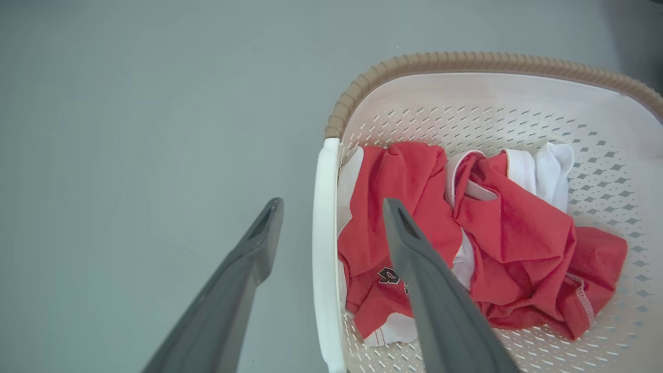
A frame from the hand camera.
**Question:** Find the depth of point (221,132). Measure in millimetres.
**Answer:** about 277 mm

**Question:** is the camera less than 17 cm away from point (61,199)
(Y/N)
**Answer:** N

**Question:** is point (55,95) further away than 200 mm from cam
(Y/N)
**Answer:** Y

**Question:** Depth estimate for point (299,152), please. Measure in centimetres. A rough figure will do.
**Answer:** about 29 cm

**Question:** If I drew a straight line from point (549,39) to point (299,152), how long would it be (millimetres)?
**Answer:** about 428 mm

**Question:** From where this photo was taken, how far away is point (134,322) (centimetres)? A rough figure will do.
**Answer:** about 24 cm

